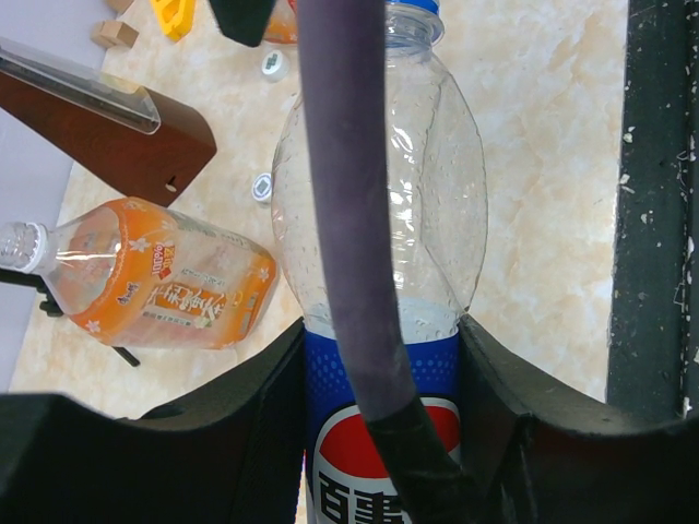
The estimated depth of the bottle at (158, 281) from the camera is 32.7 centimeters.
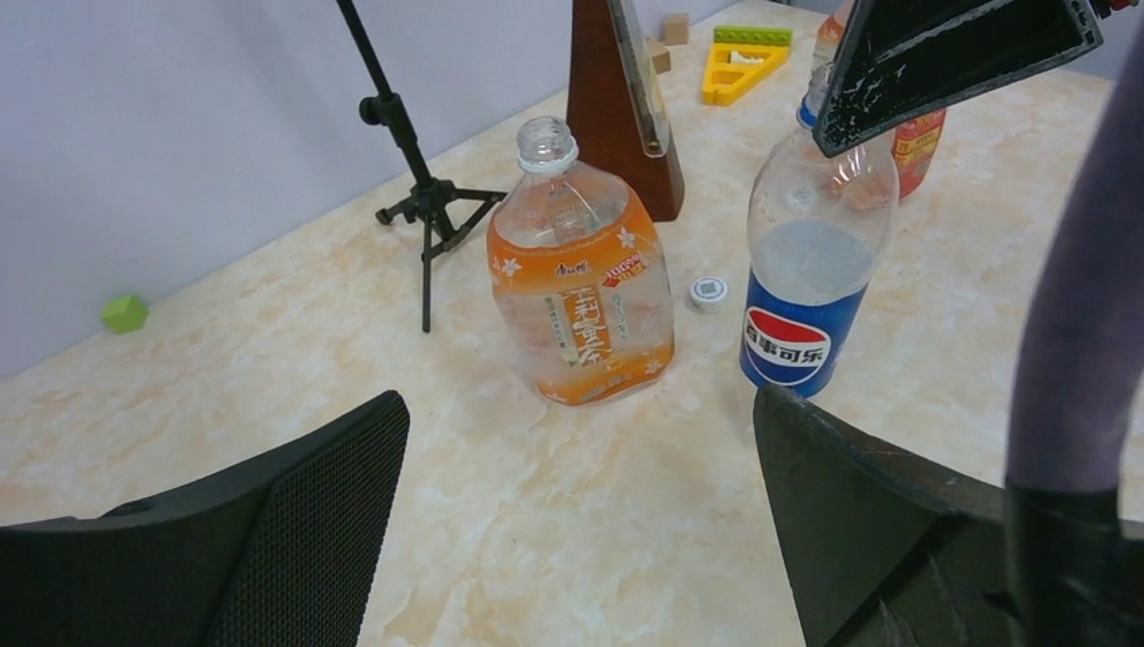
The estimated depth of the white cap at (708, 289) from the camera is 46.1 centimeters.
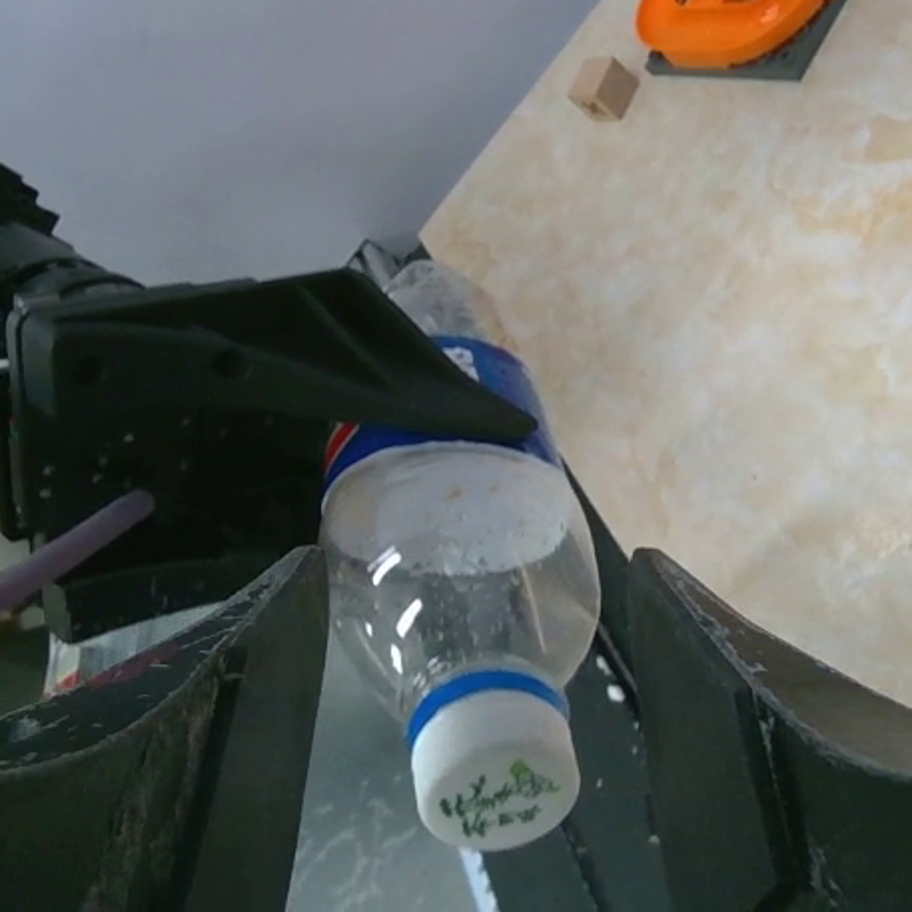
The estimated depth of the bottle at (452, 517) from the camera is 20.3 centimeters.
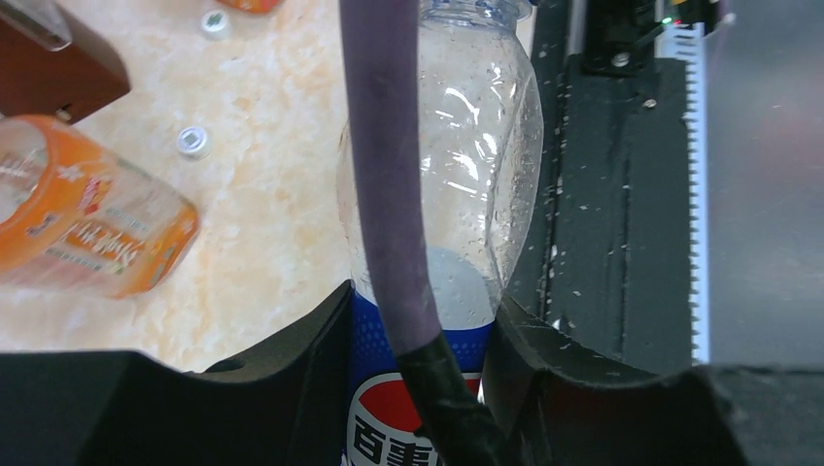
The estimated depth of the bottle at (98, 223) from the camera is 27.6 centimeters.
